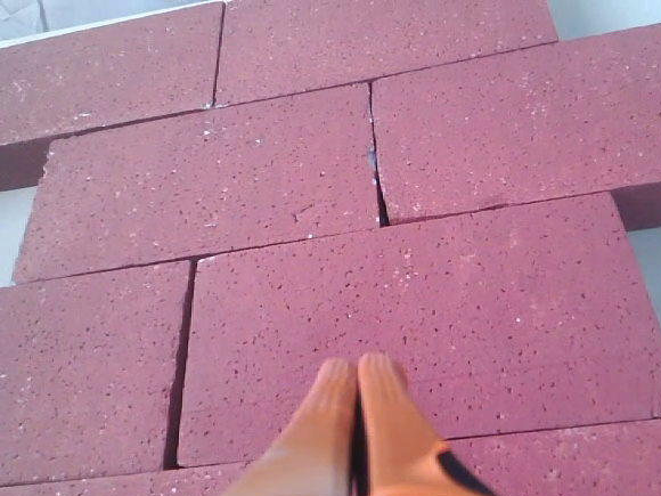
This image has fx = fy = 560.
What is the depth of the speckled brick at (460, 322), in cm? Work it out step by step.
Physical span ~ 23.9 cm
Edges: (189, 351), (649, 303)
Span in the image = sqrt((649 - 189)**2 + (351 - 303)**2) = 462 px
Depth = focal length * physical span / span in the image = 560 * 23.9 / 462 = 29.0 cm
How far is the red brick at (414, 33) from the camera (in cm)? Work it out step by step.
Physical span ~ 24.5 cm
Edges: (221, 54), (551, 19)
Span in the image = sqrt((551 - 221)**2 + (54 - 19)**2) = 332 px
Depth = focal length * physical span / span in the image = 560 * 24.5 / 332 = 41.3 cm
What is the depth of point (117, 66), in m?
0.46
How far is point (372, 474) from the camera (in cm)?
7.6
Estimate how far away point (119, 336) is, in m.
0.33
